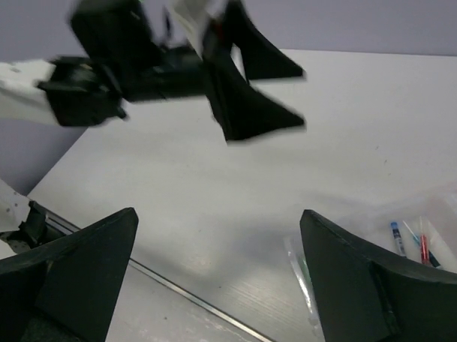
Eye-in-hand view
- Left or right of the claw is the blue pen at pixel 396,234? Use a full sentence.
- The blue pen at pixel 396,234 lies to the gripper's right.
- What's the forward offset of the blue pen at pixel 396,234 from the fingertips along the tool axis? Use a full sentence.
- In the pointing direction, the distance still to close between the jaws and the blue pen at pixel 396,234 is 15.1 centimeters.
